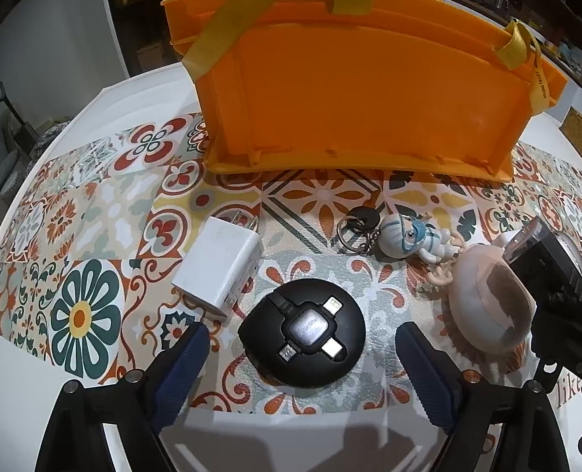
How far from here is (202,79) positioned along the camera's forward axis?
144 millimetres

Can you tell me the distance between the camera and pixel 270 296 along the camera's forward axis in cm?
11.8

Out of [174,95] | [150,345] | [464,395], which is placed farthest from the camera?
[174,95]

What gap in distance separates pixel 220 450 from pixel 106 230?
190 millimetres

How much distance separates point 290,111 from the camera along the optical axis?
0.157m

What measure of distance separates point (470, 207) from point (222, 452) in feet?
0.826

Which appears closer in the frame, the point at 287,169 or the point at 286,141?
the point at 286,141

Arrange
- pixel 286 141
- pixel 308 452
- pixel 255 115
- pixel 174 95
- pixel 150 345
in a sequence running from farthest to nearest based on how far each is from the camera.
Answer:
pixel 174 95, pixel 286 141, pixel 255 115, pixel 150 345, pixel 308 452

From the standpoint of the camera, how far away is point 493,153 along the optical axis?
0.170 m

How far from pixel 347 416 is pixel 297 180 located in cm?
16.5

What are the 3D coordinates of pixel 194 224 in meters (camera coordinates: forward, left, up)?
(0.175, 0.070, 0.009)

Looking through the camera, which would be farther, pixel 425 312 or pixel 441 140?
pixel 441 140

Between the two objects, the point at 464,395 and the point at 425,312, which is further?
the point at 425,312

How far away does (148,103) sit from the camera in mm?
317

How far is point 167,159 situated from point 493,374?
12.65 inches

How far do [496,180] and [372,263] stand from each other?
0.528 ft

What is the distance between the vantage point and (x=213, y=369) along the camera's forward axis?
0.396 ft

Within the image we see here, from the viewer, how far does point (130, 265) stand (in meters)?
0.159

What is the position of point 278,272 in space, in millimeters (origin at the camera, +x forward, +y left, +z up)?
(152, 7, -22)

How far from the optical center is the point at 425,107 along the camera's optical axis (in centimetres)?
14.4

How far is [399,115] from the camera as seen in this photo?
0.154 metres

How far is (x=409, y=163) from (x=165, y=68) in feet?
1.804

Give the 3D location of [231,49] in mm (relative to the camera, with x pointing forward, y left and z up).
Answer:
(107, 33, 101)
